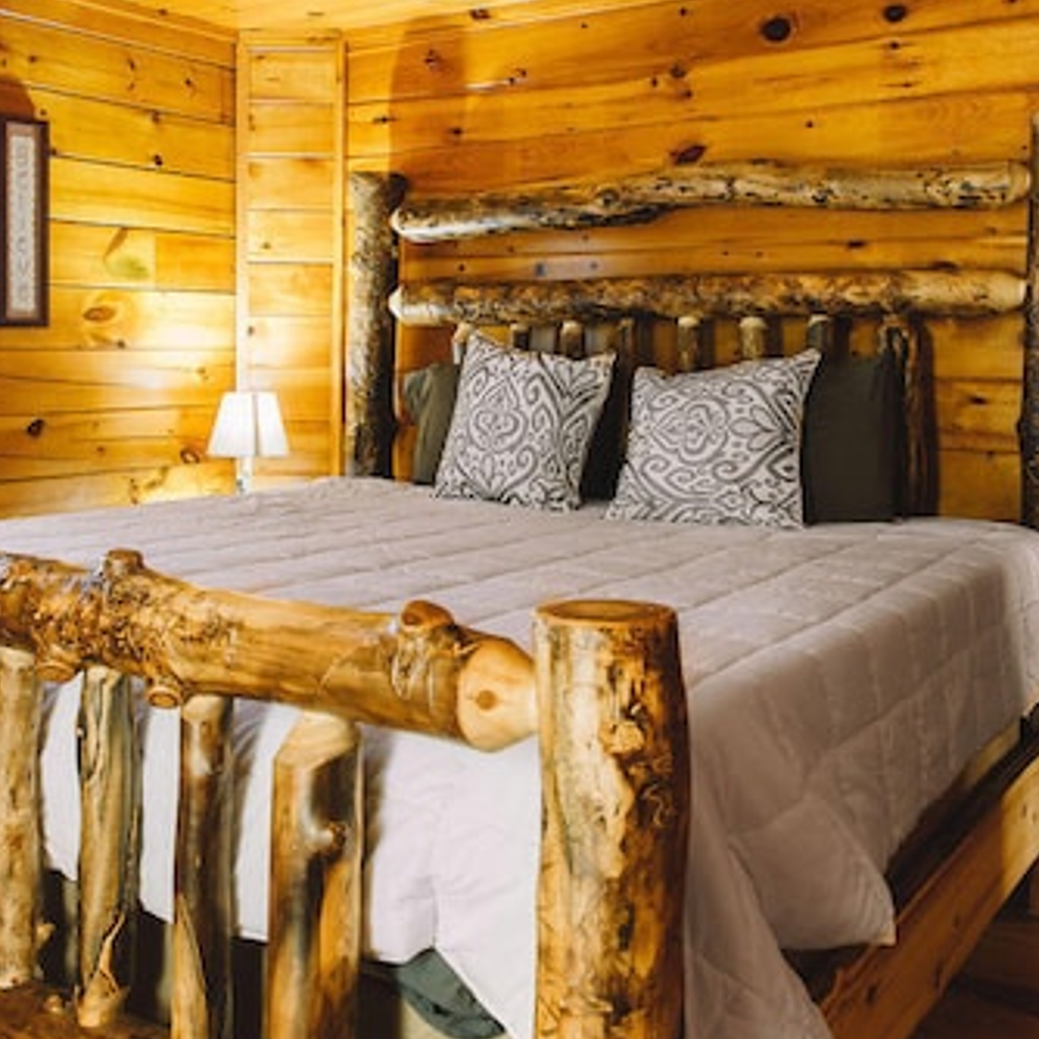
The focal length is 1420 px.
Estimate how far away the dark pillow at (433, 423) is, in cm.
370.3
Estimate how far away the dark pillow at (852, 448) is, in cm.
306.2
